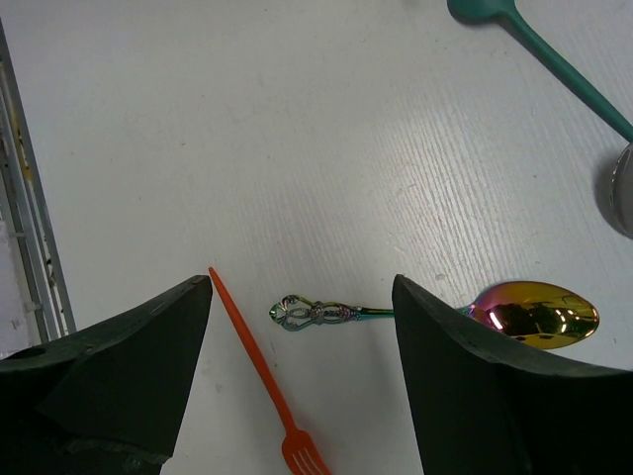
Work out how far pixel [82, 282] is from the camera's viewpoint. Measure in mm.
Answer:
It's about 316 millimeters away.
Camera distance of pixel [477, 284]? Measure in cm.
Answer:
Close to 25.9 centimeters.
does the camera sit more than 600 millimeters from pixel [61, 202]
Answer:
no
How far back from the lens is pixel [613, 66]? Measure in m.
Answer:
0.251 meters or so.
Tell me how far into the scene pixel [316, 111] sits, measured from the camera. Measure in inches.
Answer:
Estimated at 11.3 inches.
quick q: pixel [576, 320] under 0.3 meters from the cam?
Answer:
yes
